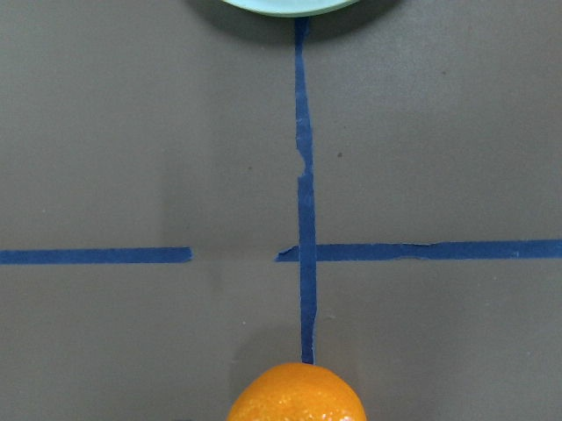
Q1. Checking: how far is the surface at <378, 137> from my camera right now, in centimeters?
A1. 24.2 cm

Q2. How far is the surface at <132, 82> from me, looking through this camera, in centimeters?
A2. 27.3 cm

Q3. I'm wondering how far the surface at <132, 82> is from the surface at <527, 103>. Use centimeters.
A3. 24.5 cm

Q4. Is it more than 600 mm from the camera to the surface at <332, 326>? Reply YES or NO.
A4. NO

